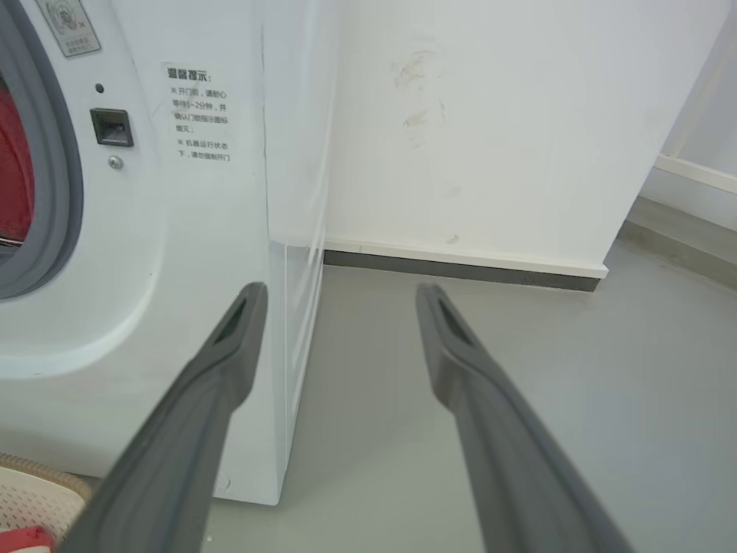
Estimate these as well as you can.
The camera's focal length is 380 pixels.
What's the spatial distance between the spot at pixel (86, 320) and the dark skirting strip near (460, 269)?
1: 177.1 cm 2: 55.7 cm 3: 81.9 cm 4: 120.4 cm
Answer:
3
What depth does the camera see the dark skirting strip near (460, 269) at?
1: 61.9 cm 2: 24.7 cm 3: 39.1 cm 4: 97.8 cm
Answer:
4
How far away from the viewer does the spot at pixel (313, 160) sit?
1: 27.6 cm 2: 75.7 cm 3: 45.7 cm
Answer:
3
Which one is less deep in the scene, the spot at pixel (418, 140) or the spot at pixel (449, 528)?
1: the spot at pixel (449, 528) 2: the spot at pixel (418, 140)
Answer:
1
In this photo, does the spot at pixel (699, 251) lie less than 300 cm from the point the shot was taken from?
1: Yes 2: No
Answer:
1
